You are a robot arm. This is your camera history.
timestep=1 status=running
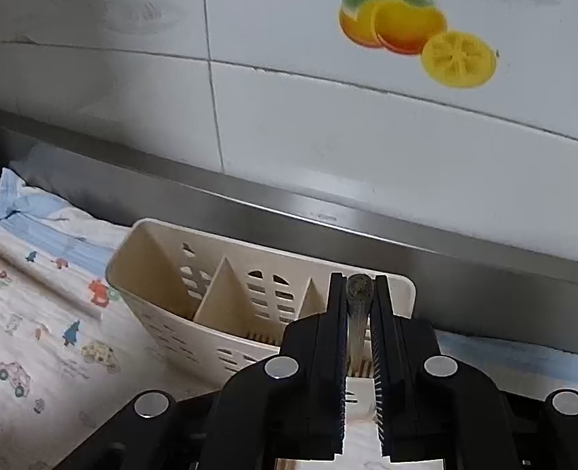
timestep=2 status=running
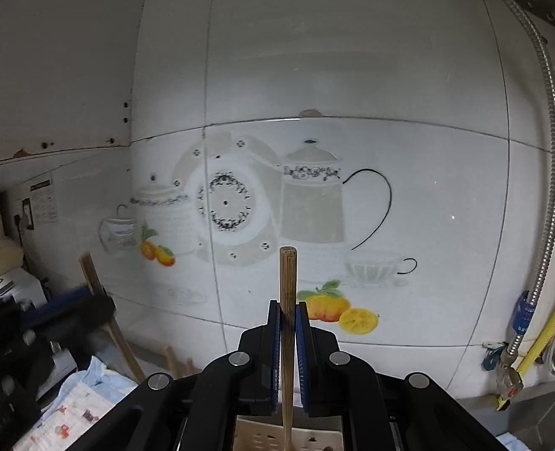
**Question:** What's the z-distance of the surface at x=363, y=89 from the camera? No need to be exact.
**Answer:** The camera is 213 mm from the surface at x=363, y=89.

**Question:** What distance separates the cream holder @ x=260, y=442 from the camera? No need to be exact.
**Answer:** I'd say 253 mm.

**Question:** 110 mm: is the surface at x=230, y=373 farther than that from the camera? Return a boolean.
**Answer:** false

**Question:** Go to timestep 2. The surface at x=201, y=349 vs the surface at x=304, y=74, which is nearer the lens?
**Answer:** The closer one is the surface at x=304, y=74.

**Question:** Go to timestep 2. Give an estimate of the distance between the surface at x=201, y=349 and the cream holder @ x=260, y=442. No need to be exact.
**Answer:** About 169 mm apart.

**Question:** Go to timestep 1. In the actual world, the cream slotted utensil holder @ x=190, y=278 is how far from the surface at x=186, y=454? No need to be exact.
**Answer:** roughly 267 mm

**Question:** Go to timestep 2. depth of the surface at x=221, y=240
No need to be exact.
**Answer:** About 295 mm.

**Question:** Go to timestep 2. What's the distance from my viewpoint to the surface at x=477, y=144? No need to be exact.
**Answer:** Around 190 mm.

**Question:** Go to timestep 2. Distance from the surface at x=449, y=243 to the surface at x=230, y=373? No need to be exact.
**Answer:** About 246 mm.

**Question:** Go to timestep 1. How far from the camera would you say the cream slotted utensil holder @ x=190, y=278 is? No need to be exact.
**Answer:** Somewhere near 330 mm.

